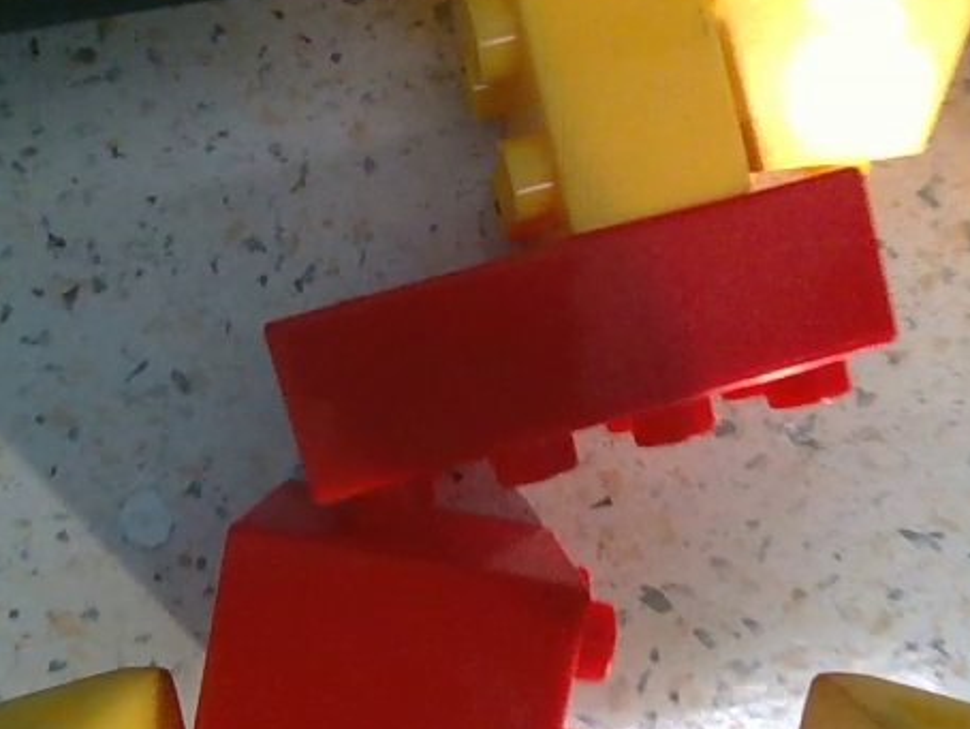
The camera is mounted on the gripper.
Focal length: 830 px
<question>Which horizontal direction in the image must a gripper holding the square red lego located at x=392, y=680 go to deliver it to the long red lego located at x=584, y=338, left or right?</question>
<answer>right</answer>
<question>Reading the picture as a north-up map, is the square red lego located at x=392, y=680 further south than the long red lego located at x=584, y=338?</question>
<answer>yes</answer>
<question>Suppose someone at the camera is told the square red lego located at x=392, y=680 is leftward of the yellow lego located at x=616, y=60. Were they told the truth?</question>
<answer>yes</answer>
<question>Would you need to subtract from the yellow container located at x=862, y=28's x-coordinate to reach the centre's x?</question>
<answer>yes</answer>
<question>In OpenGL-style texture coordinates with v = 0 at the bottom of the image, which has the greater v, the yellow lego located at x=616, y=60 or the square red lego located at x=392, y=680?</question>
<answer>the yellow lego</answer>
